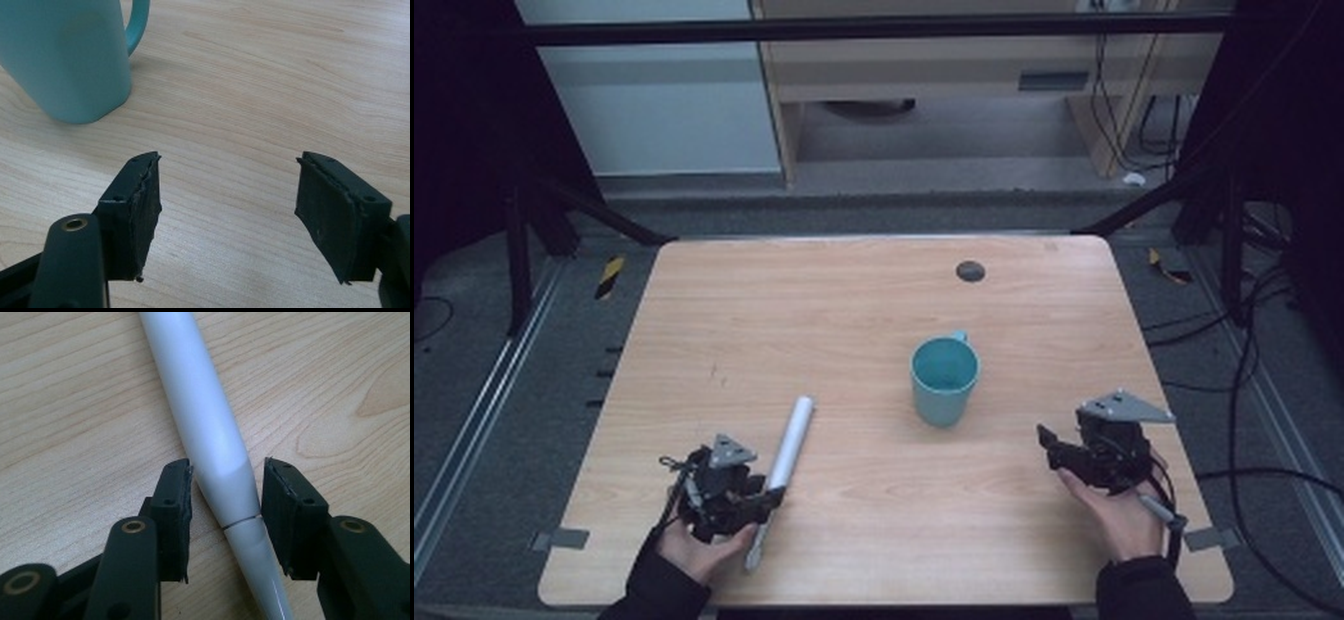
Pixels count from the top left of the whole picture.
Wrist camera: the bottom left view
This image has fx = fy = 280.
Is point (85, 328) farther from the camera than the white stick seen at (209, 421)? Answer in JSON.
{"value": true}
Kindly provide the distance between the white stick seen at (209, 421) and point (237, 480). In centimeters, please. Answer in JSON.
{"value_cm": 2.3}
does the camera sit more than 12 centimeters from point (141, 548)
Answer in JSON.
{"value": false}
Could you work out the distance between point (330, 602) and point (233, 489)? In centimeters, please. Answer in JSON.
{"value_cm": 4.2}
How far do you reckon point (231, 419) is from point (85, 328)? In centimeters, please. Answer in JSON.
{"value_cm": 10.1}
Looking at this photo, what's the depth of point (231, 419)? In centimeters, please. Answer in JSON.
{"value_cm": 10.3}
Distance of point (330, 602) from the lens? In centimeters, please. Answer in JSON.
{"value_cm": 6.8}
